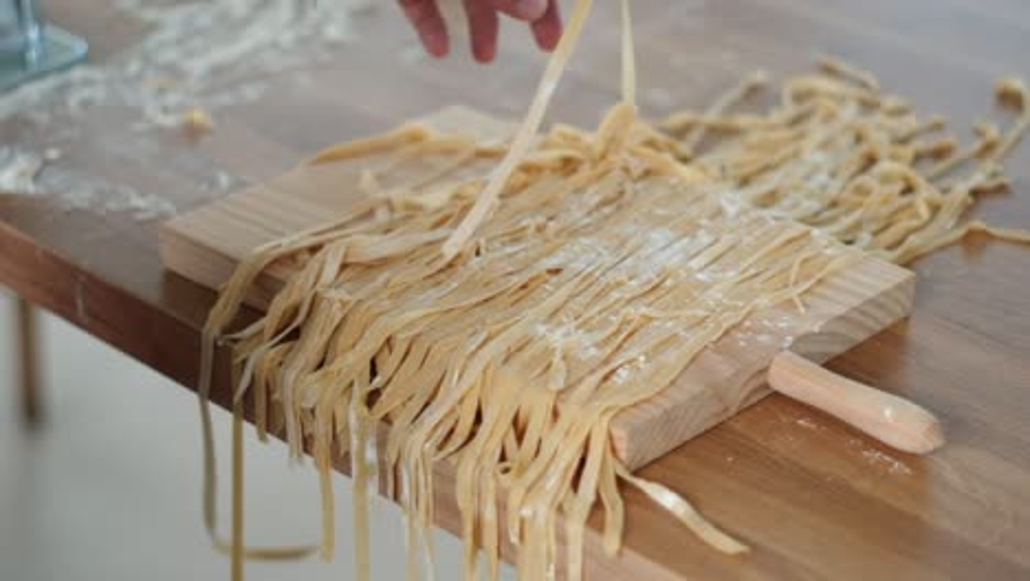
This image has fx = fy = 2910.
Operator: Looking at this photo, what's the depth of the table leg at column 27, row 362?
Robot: 3.798 metres or so.
